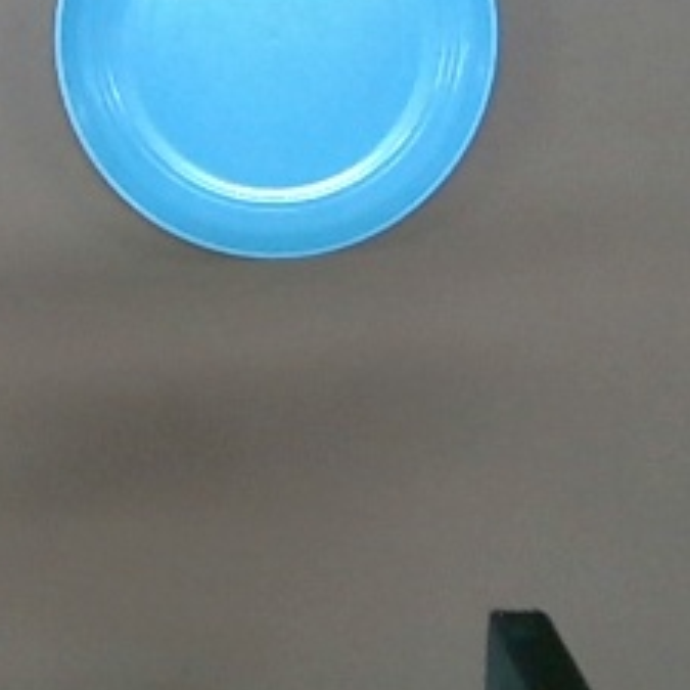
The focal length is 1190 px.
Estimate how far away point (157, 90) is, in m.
0.554
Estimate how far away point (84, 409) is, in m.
0.587
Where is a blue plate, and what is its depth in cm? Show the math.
Pixel: (277, 13)
Edge pixels: (56, 36), (495, 36)
Apparent size = 495 − 56 = 439 px
Actual size ≈ 19.7 cm
Depth = focal length × actual size ÷ apparent size = 1190 × 19.7 ÷ 439 = 53.4 cm
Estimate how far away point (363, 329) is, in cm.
58.1
